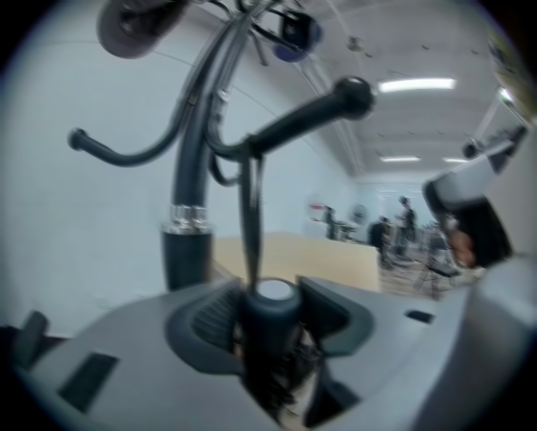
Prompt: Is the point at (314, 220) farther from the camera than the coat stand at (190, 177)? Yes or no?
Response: yes

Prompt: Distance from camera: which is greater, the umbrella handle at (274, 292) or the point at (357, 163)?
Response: the point at (357, 163)

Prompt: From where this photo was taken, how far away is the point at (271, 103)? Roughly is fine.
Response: roughly 137 centimeters

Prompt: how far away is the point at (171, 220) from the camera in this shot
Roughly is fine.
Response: roughly 9 centimeters

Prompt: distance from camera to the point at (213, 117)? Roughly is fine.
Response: roughly 9 centimeters

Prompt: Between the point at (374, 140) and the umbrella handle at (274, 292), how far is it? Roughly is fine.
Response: roughly 587 centimeters

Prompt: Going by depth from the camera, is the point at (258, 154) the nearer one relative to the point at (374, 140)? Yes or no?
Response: yes

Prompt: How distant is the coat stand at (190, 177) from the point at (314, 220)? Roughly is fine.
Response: roughly 219 centimeters

